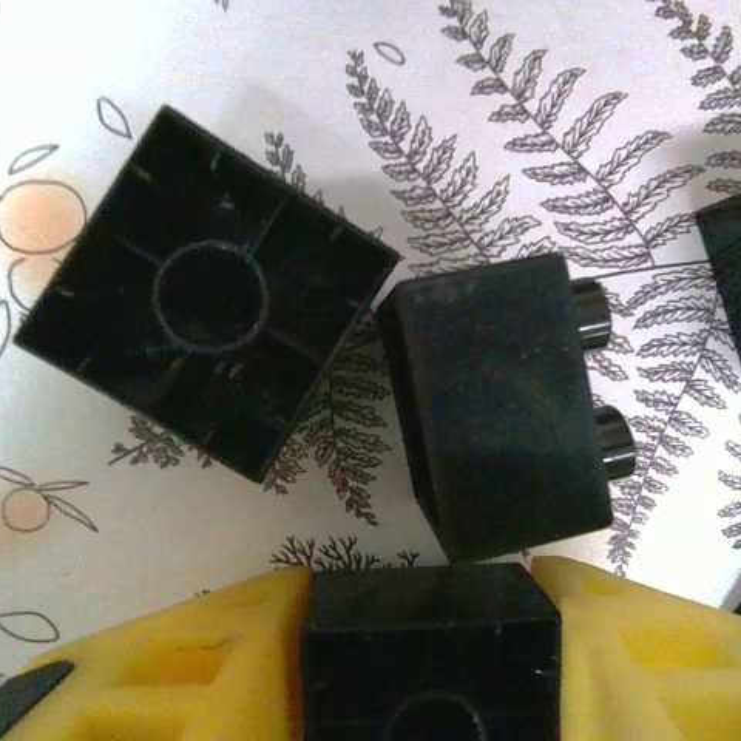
[request] Were the lego at (207, 297) swapped with the square black brick at (440, 652), would the lego at (207, 297) move toward the left side of the frame?
[reply] no
[request] Using only one horizontal arrow key, which one, right or left, walks a crosshair from the square black brick at (440, 652) onto the lego at (207, 297)?
[reply] left
